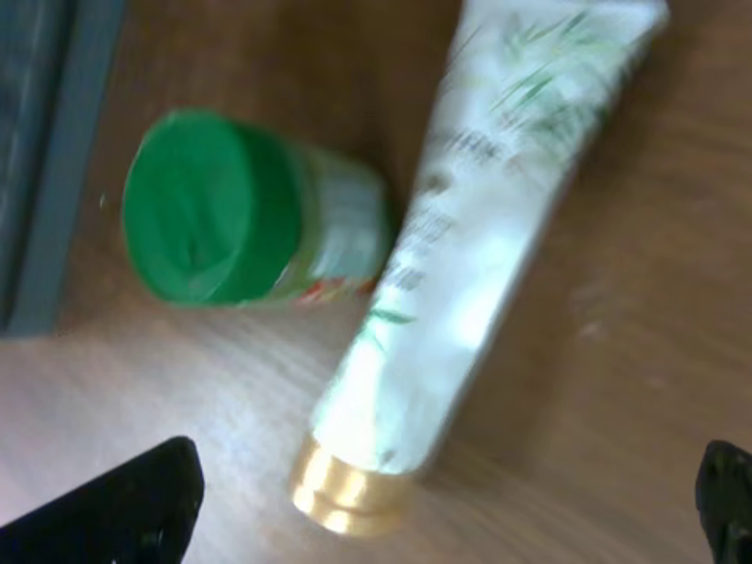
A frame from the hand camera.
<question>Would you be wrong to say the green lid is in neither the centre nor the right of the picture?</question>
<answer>no</answer>
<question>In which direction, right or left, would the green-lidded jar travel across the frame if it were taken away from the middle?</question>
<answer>left</answer>
